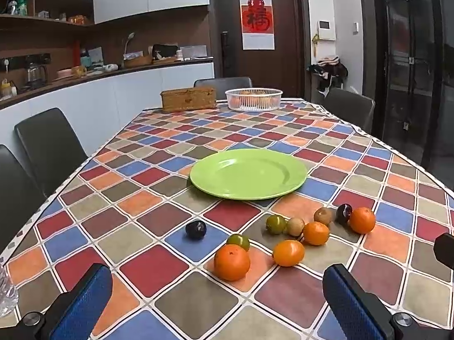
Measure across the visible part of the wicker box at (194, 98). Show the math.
Real size ≈ 24.8 cm
Opposite edges: (161, 102), (215, 96)
Size in the image = √((215 − 161)² + (102 − 96)²) = 54 px
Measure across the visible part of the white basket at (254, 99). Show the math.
Real size ≈ 23.9 cm
Opposite edges: (226, 99), (281, 99)
Size in the image = 281 − 226 = 55 px
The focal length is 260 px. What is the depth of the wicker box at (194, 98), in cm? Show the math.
Depth = focal length × real size / size in the image = 260 × 24.8 / 54 = 119.4 cm
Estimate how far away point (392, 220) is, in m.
0.337
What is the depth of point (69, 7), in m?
1.487
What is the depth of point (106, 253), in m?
0.322
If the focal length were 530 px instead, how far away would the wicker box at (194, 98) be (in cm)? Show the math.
Depth = focal length × real size / size in the image = 530 × 24.8 / 54 = 243.4 cm
